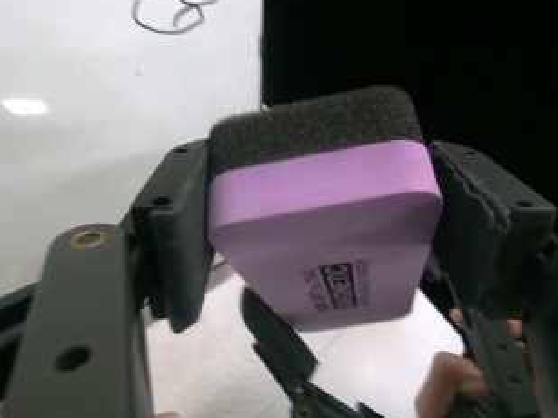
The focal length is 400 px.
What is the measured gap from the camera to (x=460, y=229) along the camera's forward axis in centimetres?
8.8

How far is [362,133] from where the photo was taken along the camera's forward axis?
0.092 meters

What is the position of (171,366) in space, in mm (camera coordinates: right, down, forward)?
(-64, 95, 241)

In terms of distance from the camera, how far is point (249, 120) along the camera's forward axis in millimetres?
100

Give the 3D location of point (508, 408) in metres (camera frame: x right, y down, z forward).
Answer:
(0.073, 0.063, 0.121)

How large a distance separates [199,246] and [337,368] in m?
0.256

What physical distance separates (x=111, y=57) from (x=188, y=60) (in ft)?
0.144

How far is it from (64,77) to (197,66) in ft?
0.237

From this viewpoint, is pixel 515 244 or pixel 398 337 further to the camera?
pixel 398 337

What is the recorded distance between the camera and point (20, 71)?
0.150m

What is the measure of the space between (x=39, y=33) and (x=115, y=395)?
15.4 centimetres

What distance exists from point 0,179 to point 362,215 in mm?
140

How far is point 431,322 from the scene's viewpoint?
0.411 metres

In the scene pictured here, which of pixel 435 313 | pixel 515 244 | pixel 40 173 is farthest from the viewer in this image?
pixel 435 313

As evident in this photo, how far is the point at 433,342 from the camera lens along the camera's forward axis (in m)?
0.392

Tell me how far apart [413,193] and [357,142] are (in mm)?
18

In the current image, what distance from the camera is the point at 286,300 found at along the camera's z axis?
0.464 feet

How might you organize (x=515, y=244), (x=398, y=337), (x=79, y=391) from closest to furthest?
(x=79, y=391) < (x=515, y=244) < (x=398, y=337)

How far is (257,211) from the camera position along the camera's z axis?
0.089 metres

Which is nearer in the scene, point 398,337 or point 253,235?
point 253,235

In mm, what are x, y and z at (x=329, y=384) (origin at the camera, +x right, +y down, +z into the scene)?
(39, 133, 297)

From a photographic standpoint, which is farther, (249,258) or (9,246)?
(9,246)

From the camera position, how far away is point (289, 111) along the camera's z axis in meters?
0.099
